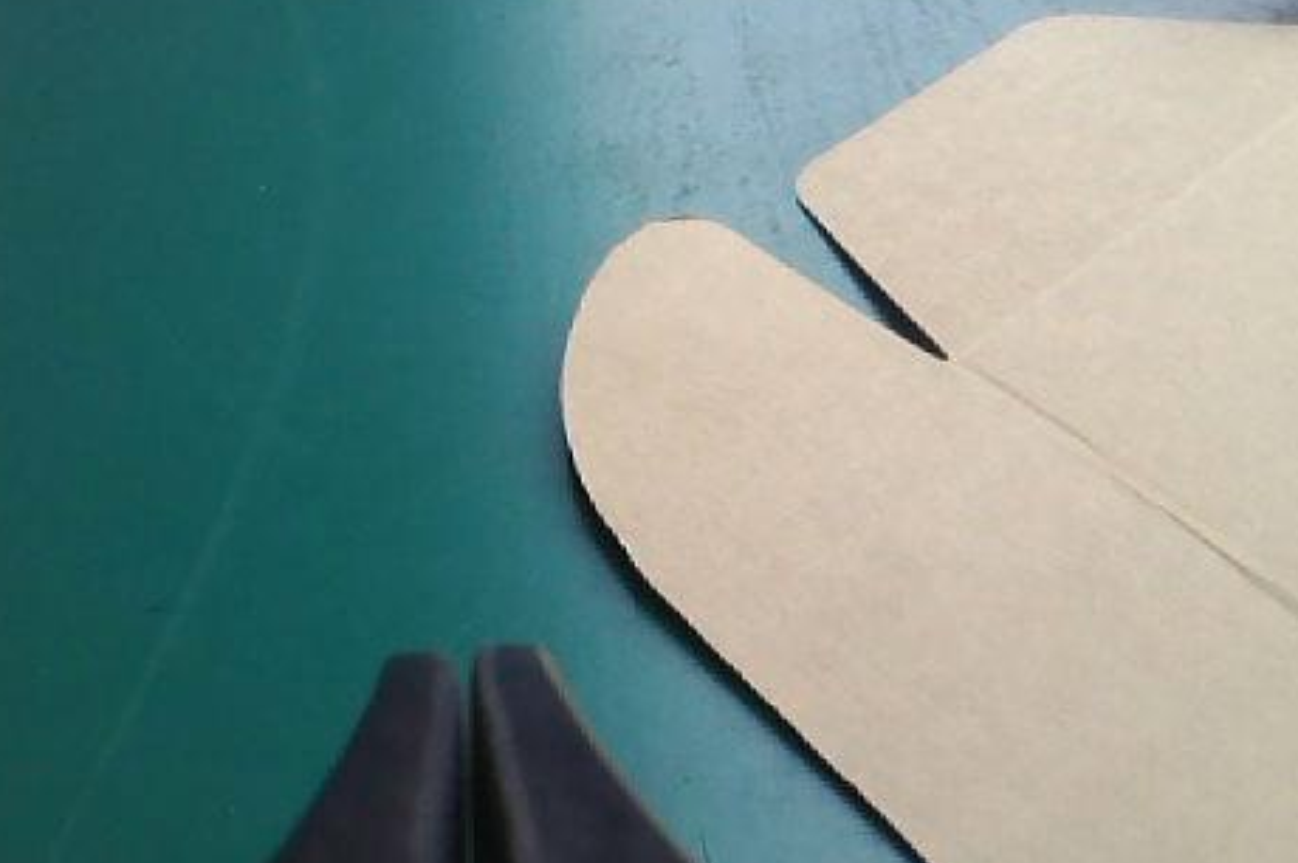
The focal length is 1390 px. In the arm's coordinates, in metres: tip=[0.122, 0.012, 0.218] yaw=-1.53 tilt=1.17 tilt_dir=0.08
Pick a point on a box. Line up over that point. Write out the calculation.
Box: pixel (881, 514)
Spot straight below the gripper: below the image
Offset right in the image ≈ 0.086 m
Offset up in the image ≈ 0.148 m
Image right, in the arm's axes = (cos(yaw), sin(yaw)) = (cos(-1.53), sin(-1.53)) = (0.041, -0.999)
Image up, in the arm's axes = (-sin(yaw), cos(yaw)) = (0.999, 0.041)
Move = offset right × image right + offset up × image up = 0.086 × (0.041, -0.999) + 0.148 × (0.999, 0.041) = (0.151, -0.080) m
Goal = tip + move = (0.122, 0.012) + (0.151, -0.080) = (0.273, -0.068) m
Distance to move = √(0.151² + (-0.080)²) = 0.171 m
Already lined up (within 0.02 m)? 0.171 ≥ 0.02, so no
